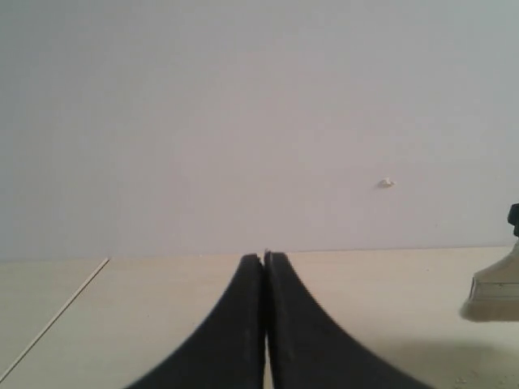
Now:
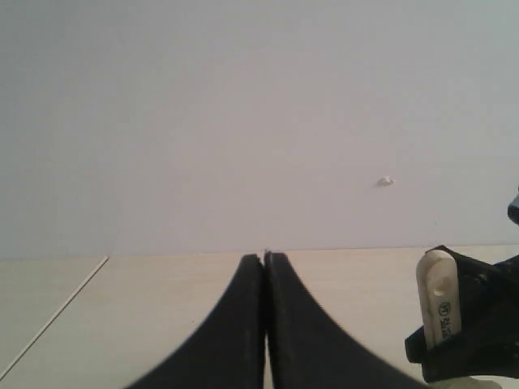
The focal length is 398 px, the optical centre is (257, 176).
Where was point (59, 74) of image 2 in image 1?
[61, 76]
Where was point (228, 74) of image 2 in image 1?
[229, 77]
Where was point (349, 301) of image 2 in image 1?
[349, 302]
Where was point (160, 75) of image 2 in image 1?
[162, 77]
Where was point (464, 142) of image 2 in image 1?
[464, 144]
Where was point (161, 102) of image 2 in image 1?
[163, 104]
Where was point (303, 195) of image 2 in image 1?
[304, 197]
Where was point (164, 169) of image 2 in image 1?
[165, 171]
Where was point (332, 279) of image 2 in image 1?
[333, 281]
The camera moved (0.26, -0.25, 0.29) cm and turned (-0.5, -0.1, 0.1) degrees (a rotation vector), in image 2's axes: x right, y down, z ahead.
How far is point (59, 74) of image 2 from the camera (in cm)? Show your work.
Same point in image 1: (61, 76)
Lens distortion: small
Corrected for the turn = (61, 76) rotated by (0.5, 0.1, -0.1) degrees = (61, 73)
Disparity in x = 61 - 59 = 2 px, too small to triangulate
Estimated depth ≈ 64.5 cm
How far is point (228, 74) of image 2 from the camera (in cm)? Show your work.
Same point in image 1: (229, 77)
Lens distortion: small
Corrected for the turn = (229, 77) rotated by (0.5, 0.1, -0.1) degrees = (229, 73)
Disparity in x = 229 - 228 = 1 px, too small to triangulate
Estimated depth ≈ 62.7 cm
